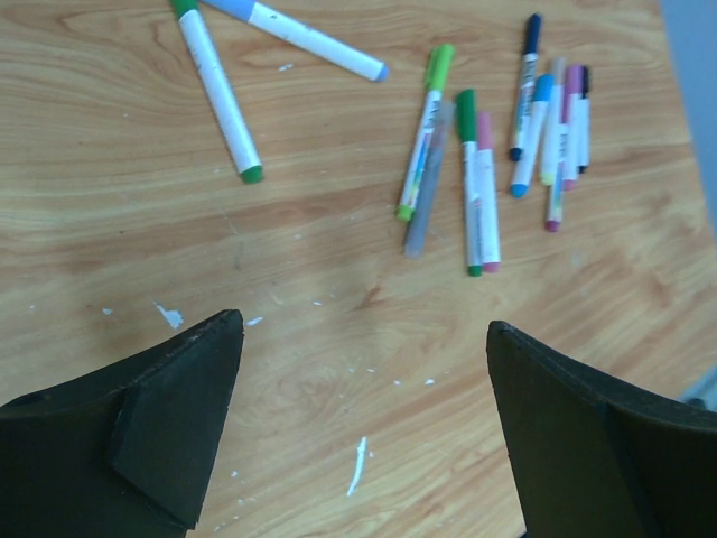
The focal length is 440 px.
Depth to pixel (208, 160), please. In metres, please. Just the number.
0.234

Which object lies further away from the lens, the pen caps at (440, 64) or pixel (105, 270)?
pen caps at (440, 64)

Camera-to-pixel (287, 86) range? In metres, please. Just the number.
0.261

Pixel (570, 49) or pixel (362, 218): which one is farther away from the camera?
pixel (570, 49)

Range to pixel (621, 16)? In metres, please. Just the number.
0.479

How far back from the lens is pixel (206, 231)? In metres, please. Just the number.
0.229

